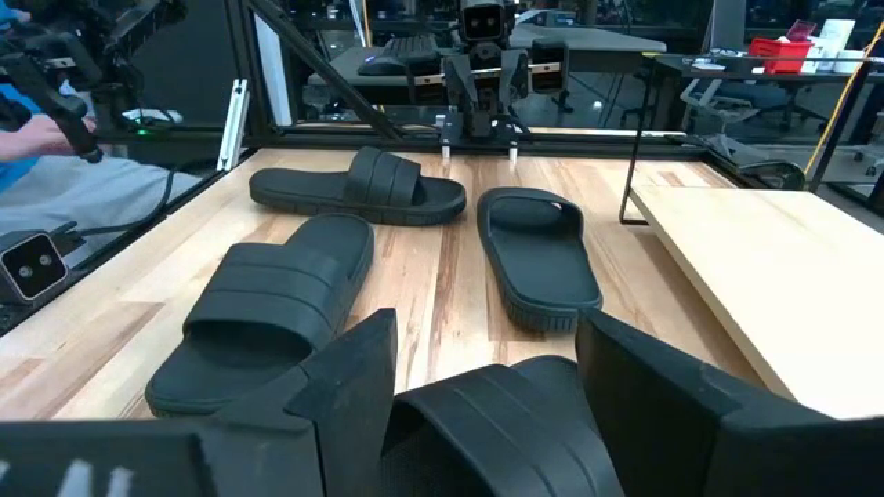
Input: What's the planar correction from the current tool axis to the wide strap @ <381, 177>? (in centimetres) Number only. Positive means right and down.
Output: [-8.7, 4.3]
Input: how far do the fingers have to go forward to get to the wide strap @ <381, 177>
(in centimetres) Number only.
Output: 39.4
